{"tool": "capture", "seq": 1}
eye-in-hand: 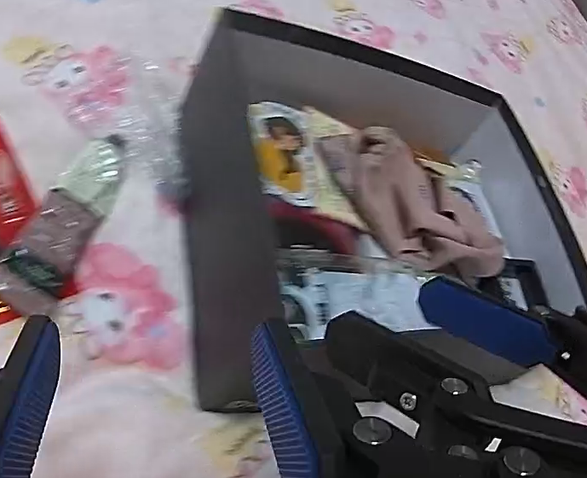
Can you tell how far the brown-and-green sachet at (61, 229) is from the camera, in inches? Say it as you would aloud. eleven inches
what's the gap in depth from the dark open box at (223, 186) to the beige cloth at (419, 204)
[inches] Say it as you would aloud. three inches
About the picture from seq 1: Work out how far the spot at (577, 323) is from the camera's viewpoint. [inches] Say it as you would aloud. seven inches
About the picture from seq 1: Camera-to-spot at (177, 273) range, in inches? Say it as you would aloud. thirteen inches
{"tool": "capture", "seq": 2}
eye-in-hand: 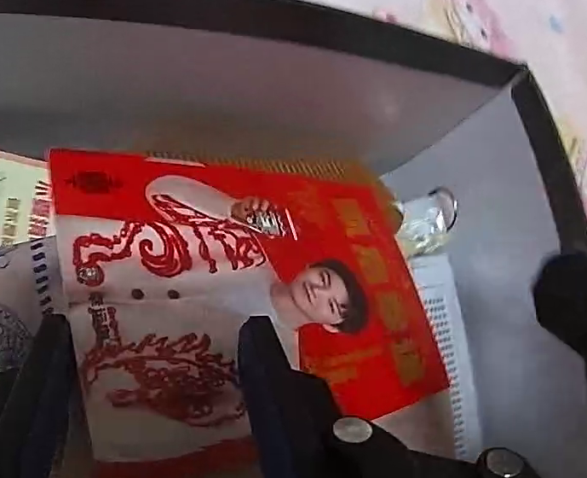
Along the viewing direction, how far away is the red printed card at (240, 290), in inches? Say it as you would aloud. five inches
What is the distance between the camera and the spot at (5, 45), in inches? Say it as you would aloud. four inches
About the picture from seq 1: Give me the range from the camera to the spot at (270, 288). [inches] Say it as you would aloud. nine inches
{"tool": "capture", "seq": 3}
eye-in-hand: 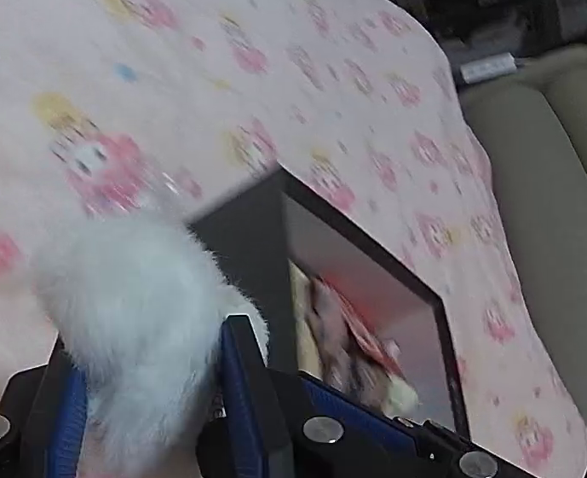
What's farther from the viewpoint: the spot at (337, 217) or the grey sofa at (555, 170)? the grey sofa at (555, 170)
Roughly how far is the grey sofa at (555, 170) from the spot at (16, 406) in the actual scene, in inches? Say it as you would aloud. fifty-six inches
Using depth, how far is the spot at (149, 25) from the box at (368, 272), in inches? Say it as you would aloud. twelve inches
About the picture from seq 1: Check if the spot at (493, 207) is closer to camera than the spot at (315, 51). no
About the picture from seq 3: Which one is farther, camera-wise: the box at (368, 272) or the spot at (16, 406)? the box at (368, 272)
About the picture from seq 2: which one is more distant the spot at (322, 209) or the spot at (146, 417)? the spot at (322, 209)
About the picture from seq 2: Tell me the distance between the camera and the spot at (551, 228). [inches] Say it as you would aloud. seven inches
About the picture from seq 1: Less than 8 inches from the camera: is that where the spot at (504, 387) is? no
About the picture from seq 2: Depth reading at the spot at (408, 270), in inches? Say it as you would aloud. eight inches
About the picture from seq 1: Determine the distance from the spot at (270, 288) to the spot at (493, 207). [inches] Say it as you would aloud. thirteen inches
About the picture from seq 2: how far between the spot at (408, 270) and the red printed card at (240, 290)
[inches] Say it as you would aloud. three inches
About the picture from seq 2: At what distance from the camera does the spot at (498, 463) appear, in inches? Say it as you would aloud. three inches
